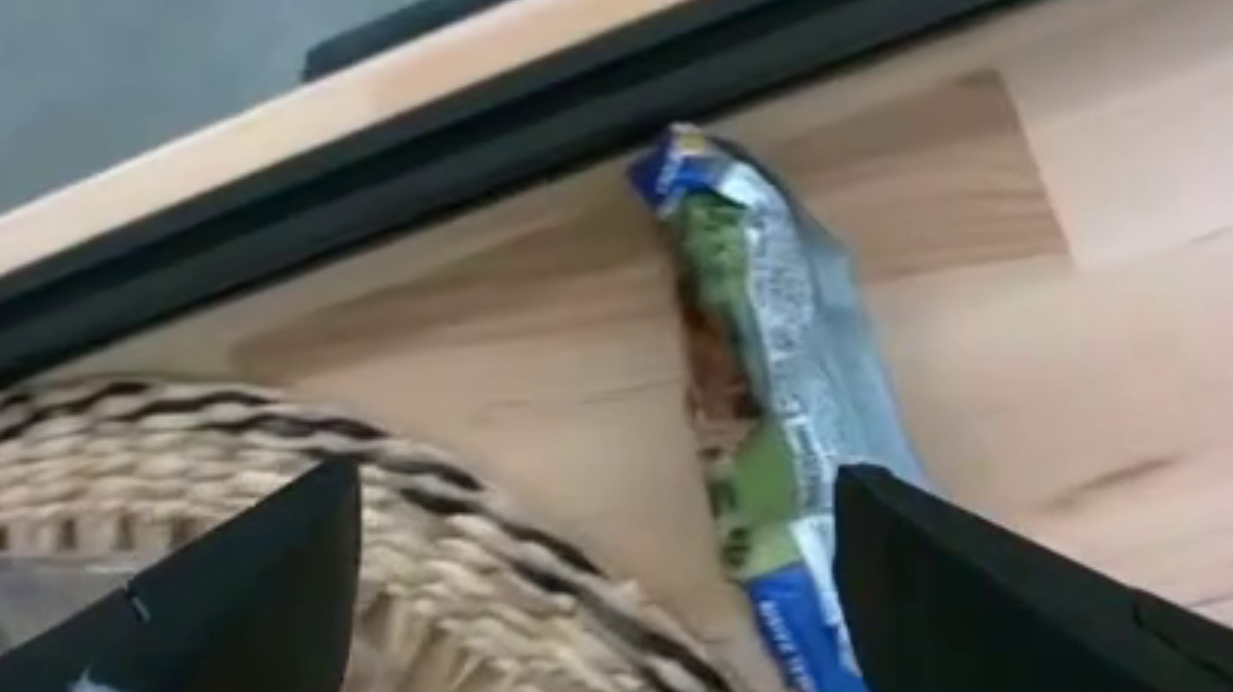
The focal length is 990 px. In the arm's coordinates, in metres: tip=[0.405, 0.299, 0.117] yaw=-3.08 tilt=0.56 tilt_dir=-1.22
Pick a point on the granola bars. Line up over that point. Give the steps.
Granola bars: pixel (772, 435)
Spot straight below the gripper: (642, 513)
Error right in the picture ≈ 0.025 m
Error up in the picture ≈ 0.012 m
Picture right, in the arm's axes = (cos(yaw), sin(yaw)) = (cos(-3.08), sin(-3.08)) = (-0.998, -0.062)
Picture up, in the arm's axes = (-sin(yaw), cos(yaw)) = (0.062, -0.998)
Move = error right · picture right + error up · picture up = 0.025 · (-0.998, -0.062) + 0.012 · (0.062, -0.998) = (-0.024, -0.014) m
Goal = tip + move = (0.405, 0.299) + (-0.024, -0.014) = (0.381, 0.285) m
Length of the move = √((-0.024)² + (-0.014)²) = 0.028 m
Already lined up (within 0.02 m)? 0.028 ≥ 0.02, so no
